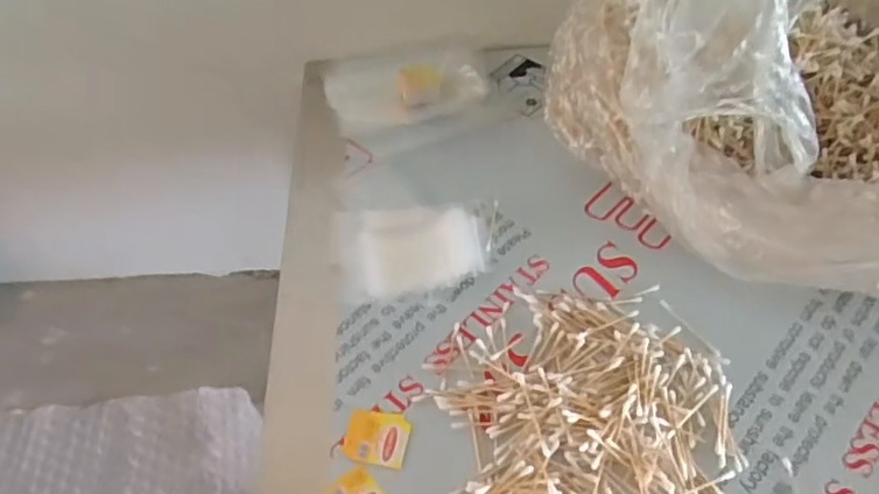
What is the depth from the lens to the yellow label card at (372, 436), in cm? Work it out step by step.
Opposite edges: (345, 432), (407, 444)
Physical span across the view ≈ 5.3 cm
Span in pixels = √((407 − 345)² + (444 − 432)²) = 63 px
Focal length ≈ 670 px
Depth = focal length × physical span ÷ span in pixels = 670 × 5.3 ÷ 63 = 56.4 cm
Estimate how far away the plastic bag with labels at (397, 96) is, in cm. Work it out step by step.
Opposite edges: (327, 102), (486, 74)
Physical span across the view ≈ 20.1 cm
Span in pixels = √((486 − 327)² + (102 − 74)²) = 161 px
Depth = focal length × physical span ÷ span in pixels = 670 × 20.1 ÷ 161 = 83.6 cm
